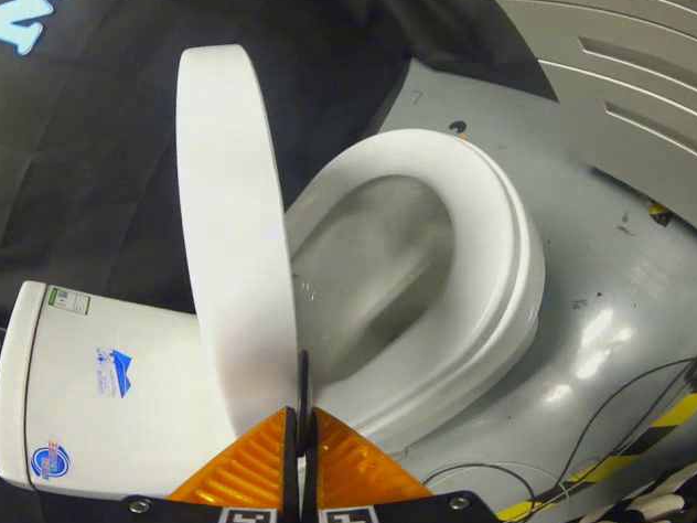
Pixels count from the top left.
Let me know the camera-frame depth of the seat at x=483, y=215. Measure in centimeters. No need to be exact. 29cm.
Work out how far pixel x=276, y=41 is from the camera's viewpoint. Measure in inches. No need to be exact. 33in.
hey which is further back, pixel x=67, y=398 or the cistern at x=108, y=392 The cistern at x=108, y=392.
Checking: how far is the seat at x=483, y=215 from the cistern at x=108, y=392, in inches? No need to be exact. 18in.
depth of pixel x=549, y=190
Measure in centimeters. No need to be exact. 60cm.
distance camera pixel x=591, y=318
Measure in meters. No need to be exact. 0.49m.
